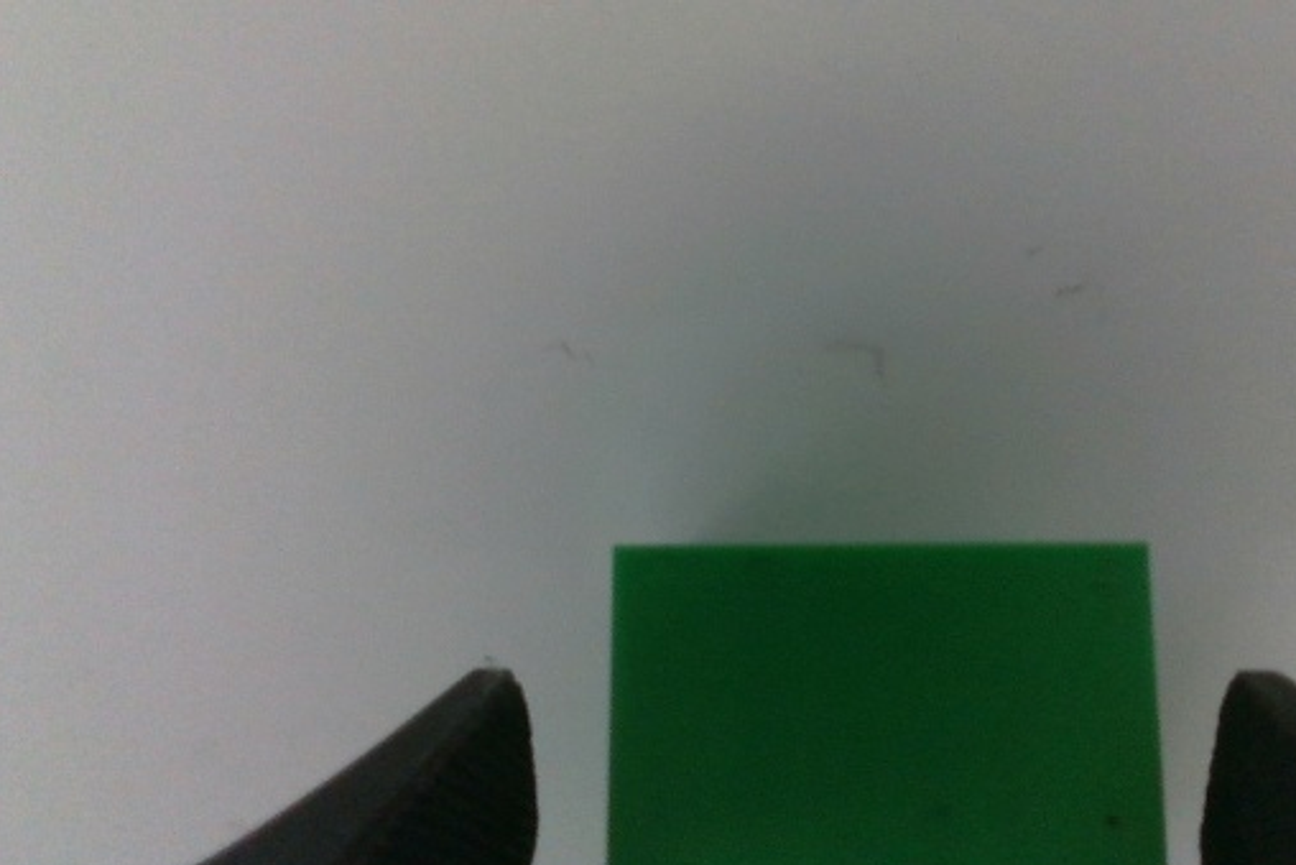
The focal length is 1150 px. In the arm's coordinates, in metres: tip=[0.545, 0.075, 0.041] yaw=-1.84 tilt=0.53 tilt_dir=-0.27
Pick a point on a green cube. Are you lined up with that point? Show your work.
Green cube: at (889, 710)
Going straight down, the gripper lands at: (870, 764)
Offset right in the picture ≈ 0.002 m
Offset up in the picture ≈ 0.006 m
Picture right, in the arm's axes = (cos(yaw), sin(yaw)) = (cos(-1.84), sin(-1.84)) = (-0.266, -0.964)
Picture up, in the arm's axes = (-sin(yaw), cos(yaw)) = (0.964, -0.266)
Move = offset right × picture right + offset up × picture up = 0.002 × (-0.266, -0.964) + 0.006 × (0.964, -0.266) = (0.005, -0.004) m
Target = tip + move = (0.545, 0.075) + (0.005, -0.004) = (0.550, 0.071) m
Distance to move = √(0.005² + (-0.004)²) = 0.006 m
Lined up (within 0.02 m)? 0.006 < 0.02, so yes
